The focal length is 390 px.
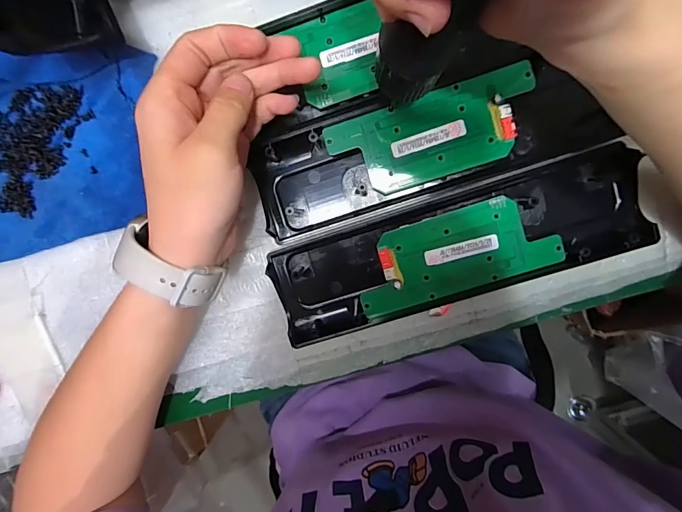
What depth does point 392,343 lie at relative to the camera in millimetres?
292

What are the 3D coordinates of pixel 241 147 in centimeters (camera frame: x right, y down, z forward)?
(-6.1, -6.6, 24.0)

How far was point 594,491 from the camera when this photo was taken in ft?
0.69

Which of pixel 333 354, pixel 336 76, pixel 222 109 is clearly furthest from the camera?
pixel 333 354

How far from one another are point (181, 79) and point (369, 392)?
311 mm

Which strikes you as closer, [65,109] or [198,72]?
[198,72]

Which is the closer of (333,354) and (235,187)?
(235,187)

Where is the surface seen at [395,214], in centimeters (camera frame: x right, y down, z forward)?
(3.7, -2.8, 27.0)

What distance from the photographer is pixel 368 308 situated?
274mm

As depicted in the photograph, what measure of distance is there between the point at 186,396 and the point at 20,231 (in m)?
0.17

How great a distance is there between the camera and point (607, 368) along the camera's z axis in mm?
955

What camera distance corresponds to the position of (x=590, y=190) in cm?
26.3

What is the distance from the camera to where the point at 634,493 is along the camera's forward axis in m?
0.20

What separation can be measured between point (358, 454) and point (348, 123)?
0.24 m

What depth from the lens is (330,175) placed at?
275mm

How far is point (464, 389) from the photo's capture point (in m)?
0.37

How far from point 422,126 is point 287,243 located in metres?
0.12

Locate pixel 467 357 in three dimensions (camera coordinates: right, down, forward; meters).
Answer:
(0.129, 0.103, 0.400)

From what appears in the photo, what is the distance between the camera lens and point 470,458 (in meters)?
0.25

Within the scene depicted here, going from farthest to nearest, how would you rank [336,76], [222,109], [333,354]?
[333,354], [336,76], [222,109]

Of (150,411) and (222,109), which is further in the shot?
(150,411)

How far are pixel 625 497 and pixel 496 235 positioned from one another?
6.12 inches

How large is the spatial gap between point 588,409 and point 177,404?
3.690 feet
